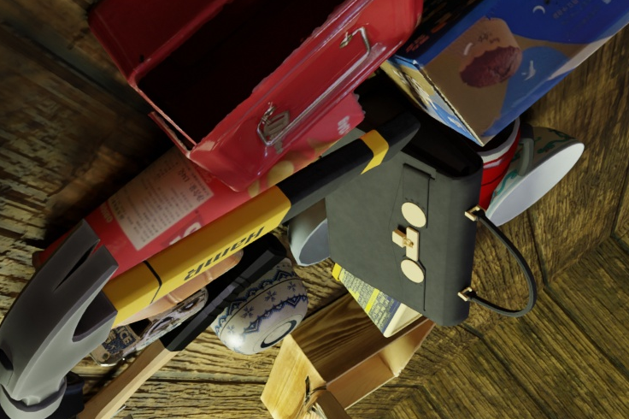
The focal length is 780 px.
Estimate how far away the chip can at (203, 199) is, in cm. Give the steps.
Opposite edges: (102, 243), (353, 94)
Actual size across the line of sight ≈ 19.8 cm
Size in pixels = √((353 − 102)² + (243 − 94)²) = 292 px
Distance = focal length × actual size / size in pixels = 780 × 19.8 / 292 = 52.9 cm
